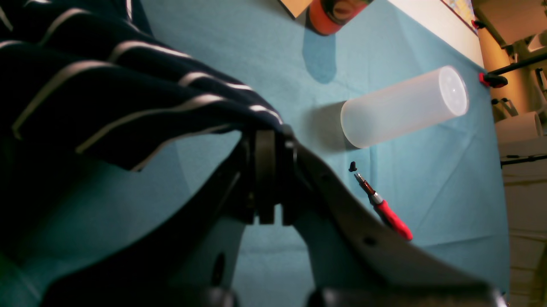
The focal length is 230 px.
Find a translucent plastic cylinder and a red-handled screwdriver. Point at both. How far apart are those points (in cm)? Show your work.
Translucent plastic cylinder: at (402, 106), depth ≈ 28.5 cm
Red-handled screwdriver: at (386, 210), depth ≈ 37.0 cm
Difference in the image plane ≈ 14.9 cm
Depth difference = 37.0 - 28.5 = 8.5 cm
Distance = √(difference in the image plane² + depth difference²) = √(14.9² + 8.5²) = 17.2 cm
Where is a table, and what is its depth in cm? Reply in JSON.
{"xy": [427, 180], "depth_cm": 47.1}
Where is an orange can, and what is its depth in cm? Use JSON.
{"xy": [333, 13], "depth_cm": 32.7}
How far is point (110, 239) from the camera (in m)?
0.193
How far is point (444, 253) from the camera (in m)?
0.460
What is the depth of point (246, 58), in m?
0.292
